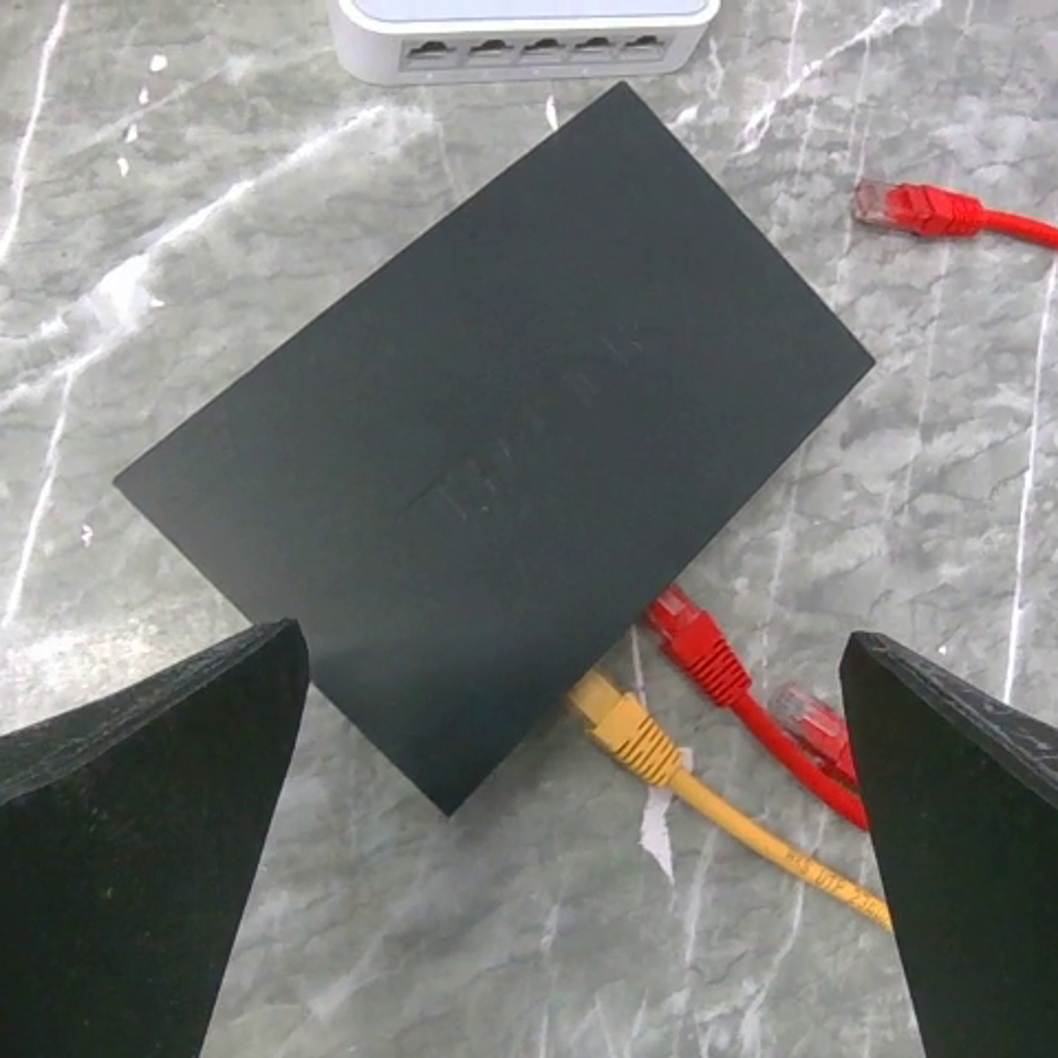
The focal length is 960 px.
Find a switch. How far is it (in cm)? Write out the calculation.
Position in the image: (525, 40)
Endpoints: (333, 42), (699, 42)
Apparent size = 699 - 333 = 366 px
True size ≈ 10.0 cm
Depth = focal length · true size / apparent size = 960 · 10.0 / 366 = 26.2 cm
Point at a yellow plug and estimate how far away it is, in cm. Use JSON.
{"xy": [624, 728], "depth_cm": 22.4}
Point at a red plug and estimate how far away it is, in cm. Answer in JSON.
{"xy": [695, 646], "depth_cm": 23.3}
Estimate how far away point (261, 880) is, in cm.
21.2
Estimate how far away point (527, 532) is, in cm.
21.6
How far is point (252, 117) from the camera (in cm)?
24.0
